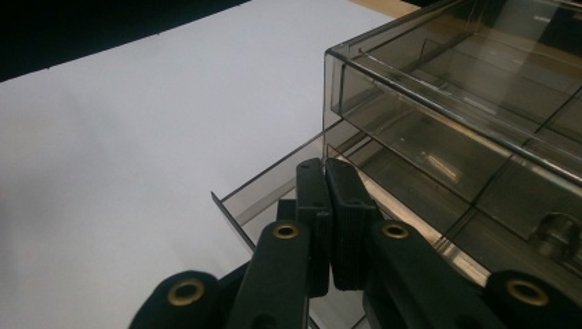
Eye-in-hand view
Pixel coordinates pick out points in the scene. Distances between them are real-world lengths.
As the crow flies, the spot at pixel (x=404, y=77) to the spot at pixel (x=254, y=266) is 9.4 cm.
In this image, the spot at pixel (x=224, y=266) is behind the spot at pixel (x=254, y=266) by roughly 12.0 cm.
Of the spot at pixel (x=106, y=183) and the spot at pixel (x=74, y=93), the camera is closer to the spot at pixel (x=106, y=183).
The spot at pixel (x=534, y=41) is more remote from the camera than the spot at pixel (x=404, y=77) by 5.8 cm.
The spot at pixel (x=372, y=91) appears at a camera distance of 12.5 cm.
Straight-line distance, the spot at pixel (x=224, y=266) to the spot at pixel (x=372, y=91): 13.1 cm.
